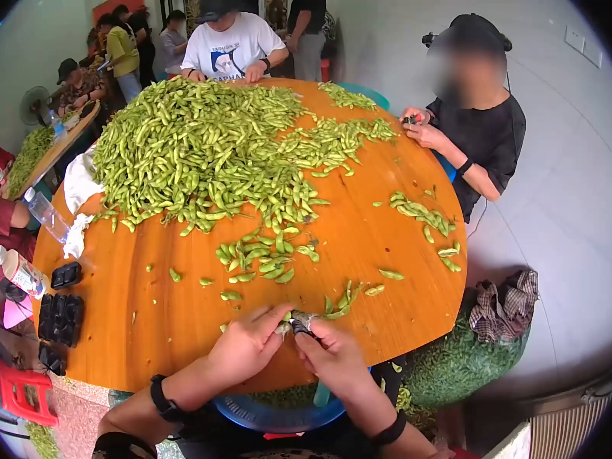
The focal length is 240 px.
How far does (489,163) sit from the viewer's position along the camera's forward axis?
1.846 ft

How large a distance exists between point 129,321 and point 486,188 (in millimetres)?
992

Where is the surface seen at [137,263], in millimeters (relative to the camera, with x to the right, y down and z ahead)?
(-325, 67, 367)

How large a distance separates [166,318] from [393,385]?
19.68 inches

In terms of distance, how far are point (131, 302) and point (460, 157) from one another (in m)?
0.922

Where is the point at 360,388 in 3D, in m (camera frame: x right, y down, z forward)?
(0.065, 0.182, 0.220)

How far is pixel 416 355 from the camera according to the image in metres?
0.820

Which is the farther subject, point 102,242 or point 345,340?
point 102,242

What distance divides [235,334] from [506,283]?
42.09 inches

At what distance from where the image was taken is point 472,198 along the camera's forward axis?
28.87 inches

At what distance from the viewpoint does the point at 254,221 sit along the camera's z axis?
1.458 ft

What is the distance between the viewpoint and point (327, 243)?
16.67 inches

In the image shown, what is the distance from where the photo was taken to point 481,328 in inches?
24.22

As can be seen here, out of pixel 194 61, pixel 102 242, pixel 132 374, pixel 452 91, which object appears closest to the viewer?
pixel 132 374

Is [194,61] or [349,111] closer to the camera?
[349,111]

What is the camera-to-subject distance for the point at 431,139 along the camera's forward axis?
2.004 feet

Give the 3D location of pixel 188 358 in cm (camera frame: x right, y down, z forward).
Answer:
(-17.8, 19.8, 28.9)

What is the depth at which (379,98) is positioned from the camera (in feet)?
5.120

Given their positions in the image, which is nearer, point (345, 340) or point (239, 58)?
point (345, 340)

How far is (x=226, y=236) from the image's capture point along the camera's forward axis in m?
0.417

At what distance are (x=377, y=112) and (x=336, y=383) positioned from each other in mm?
843

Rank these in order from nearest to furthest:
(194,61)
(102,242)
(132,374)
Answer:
(132,374)
(102,242)
(194,61)

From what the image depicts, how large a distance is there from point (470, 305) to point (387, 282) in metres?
0.600
